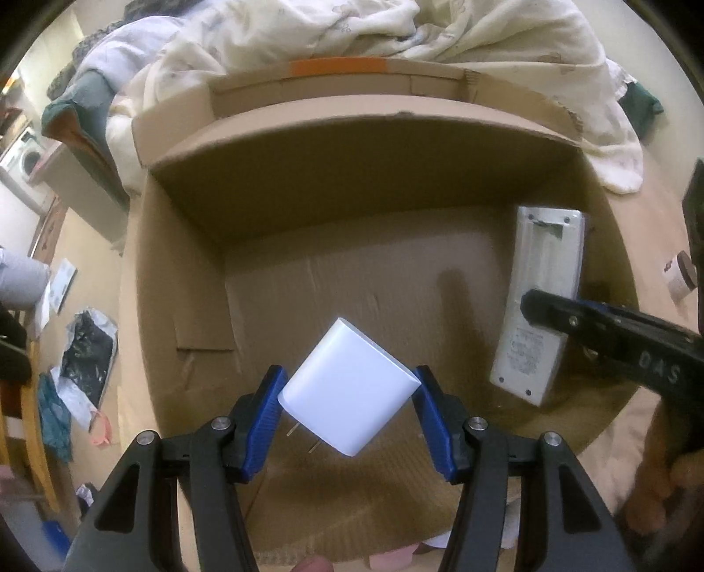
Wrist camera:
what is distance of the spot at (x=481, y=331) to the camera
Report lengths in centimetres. 19.7
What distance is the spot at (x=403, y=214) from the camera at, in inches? 8.3
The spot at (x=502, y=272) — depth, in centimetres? 20.8
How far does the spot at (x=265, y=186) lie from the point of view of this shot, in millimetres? 134
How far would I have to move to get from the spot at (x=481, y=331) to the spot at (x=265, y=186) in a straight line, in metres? 0.185
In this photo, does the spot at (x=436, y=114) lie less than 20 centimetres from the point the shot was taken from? Yes.
